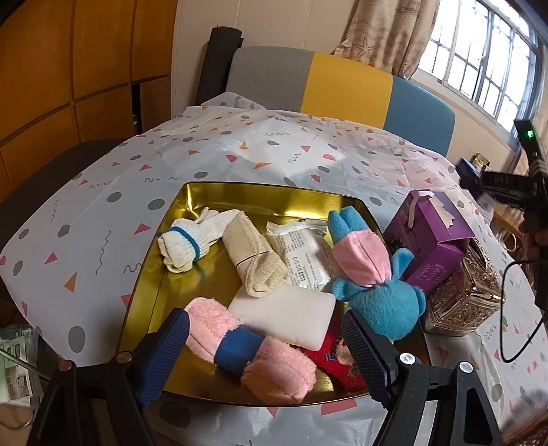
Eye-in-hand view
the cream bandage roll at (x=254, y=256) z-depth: 226 millimeters
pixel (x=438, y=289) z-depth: 229 millimeters
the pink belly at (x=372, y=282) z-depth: 202 millimeters
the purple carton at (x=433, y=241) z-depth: 195 millimeters
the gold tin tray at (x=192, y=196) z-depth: 331 millimeters
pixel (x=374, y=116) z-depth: 875 millimeters
